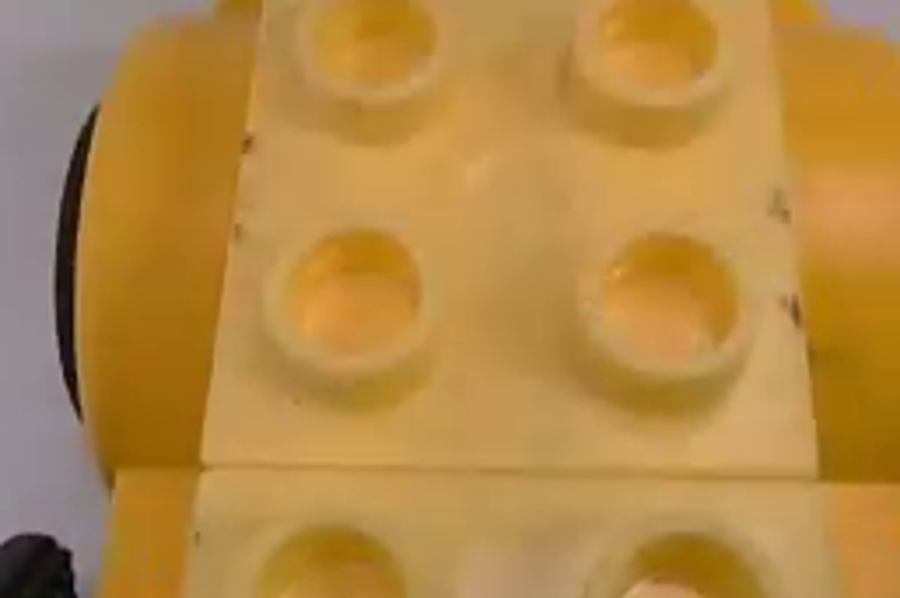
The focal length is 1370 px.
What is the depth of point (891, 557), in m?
0.085
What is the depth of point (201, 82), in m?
0.092
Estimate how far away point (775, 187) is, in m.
0.079
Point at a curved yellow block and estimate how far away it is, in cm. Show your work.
Position in the image: (859, 131)
Endpoints: (850, 30), (898, 479)
Apparent size = √((898 − 850)² + (479 − 30)²) = 452 px
Physical size ≈ 3.1 cm
Depth = focal length × physical size / apparent size = 1370 × 3.1 / 452 = 9.4 cm
